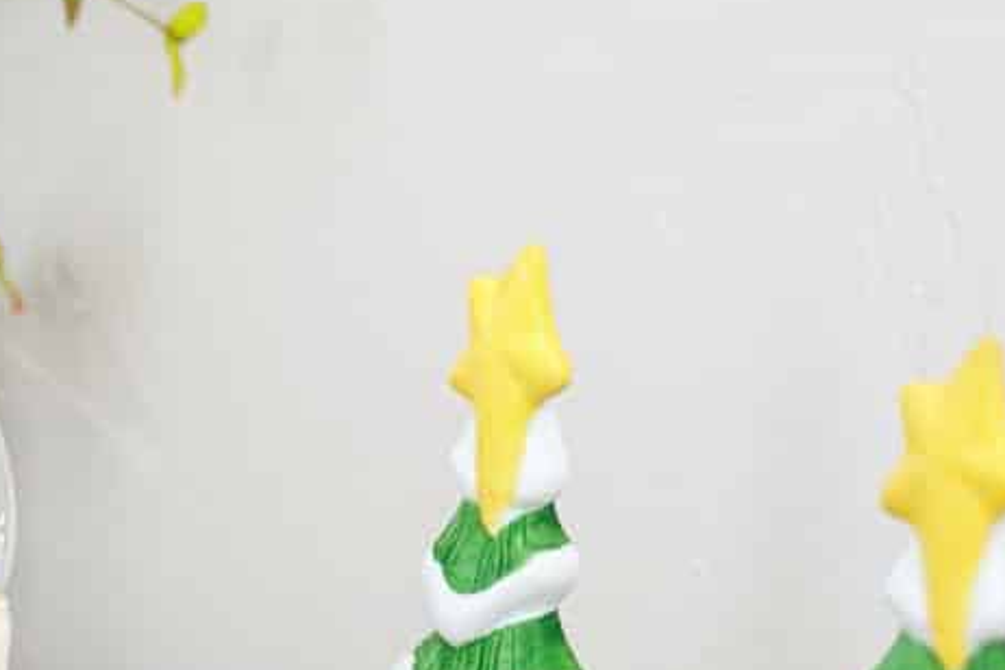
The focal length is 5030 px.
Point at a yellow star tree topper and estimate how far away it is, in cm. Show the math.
Pixel: (958, 484)
Opposite edges: (943, 668), (982, 340)
Size in pixels = √((982 − 943)² + (668 − 340)²) = 330 px
Physical size ≈ 5.2 cm
Distance from the camera = focal length × physical size / size in pixels = 5030 × 5.2 / 330 = 79.3 cm
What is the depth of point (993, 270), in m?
0.94
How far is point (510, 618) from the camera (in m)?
0.89
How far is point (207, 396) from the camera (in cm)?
118.0
